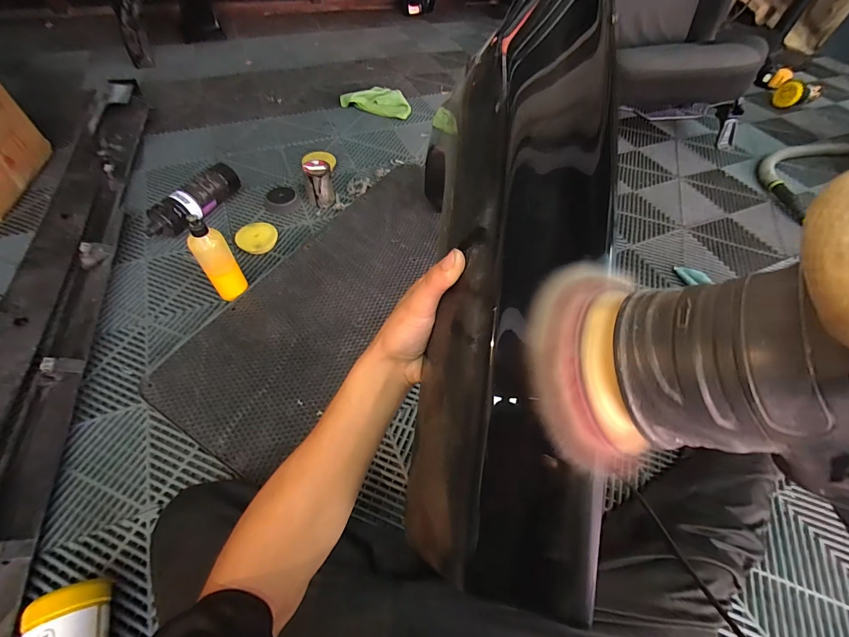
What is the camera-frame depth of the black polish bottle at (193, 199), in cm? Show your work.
Edge pixels: (147, 234), (236, 173)
Actual size across the view ≈ 28.2 cm
Size in pixels = √((236 − 147)² + (234 − 173)²) = 108 px
Focal length ≈ 360 px
Depth = focal length × actual size ÷ size in pixels = 360 × 28.2 ÷ 108 = 94.0 cm
